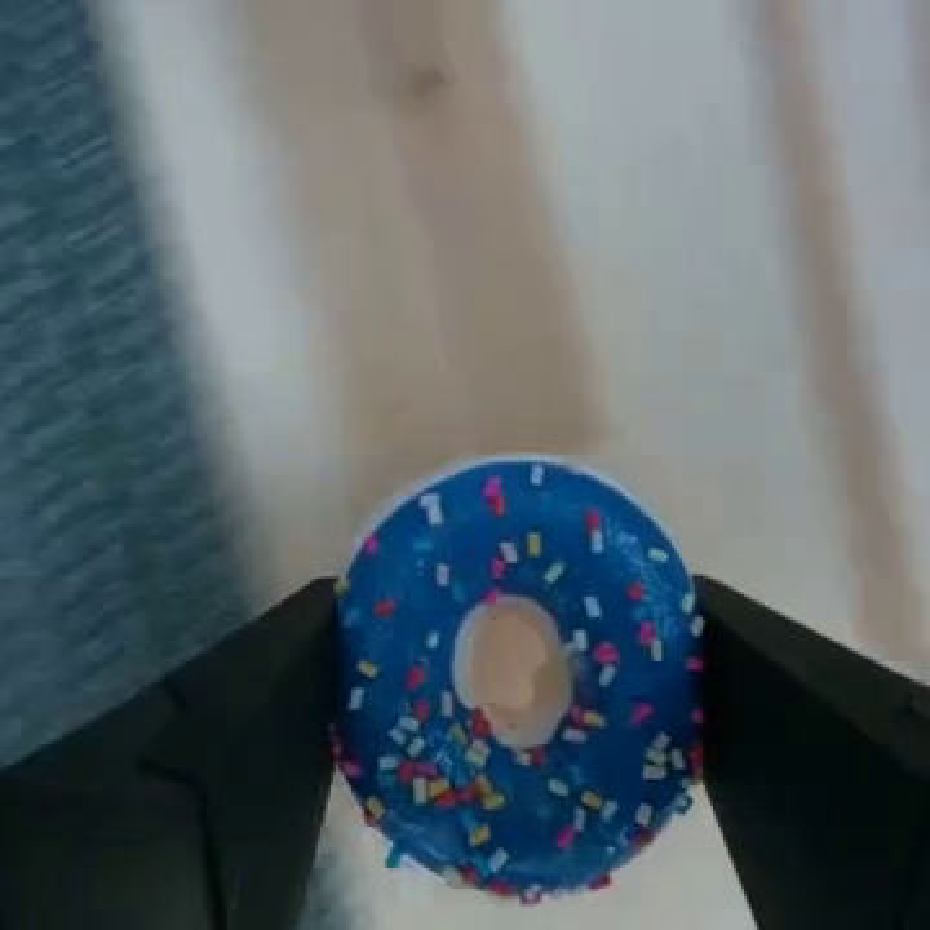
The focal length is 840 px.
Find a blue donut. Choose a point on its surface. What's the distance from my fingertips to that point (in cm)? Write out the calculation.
Where the fingertips would meet: at (517, 620), depth ≈ 11.0 cm
Blue donut: at (517, 675), depth ≈ 8.9 cm
Ahead = object depth − fingertip depth = 8.9 − 11.0 = -2.1 cm
Right of the fingertips ≈ -0.2 cm
Down from the fingertips ≈ 0.2 cm
Distance = √(ahead² + right² + down²) = √((-2.1)² + (-0.2)² + 0.2²) = 2.1 cm
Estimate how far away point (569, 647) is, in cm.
8.8
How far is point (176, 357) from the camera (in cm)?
12.1
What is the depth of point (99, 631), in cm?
12.2
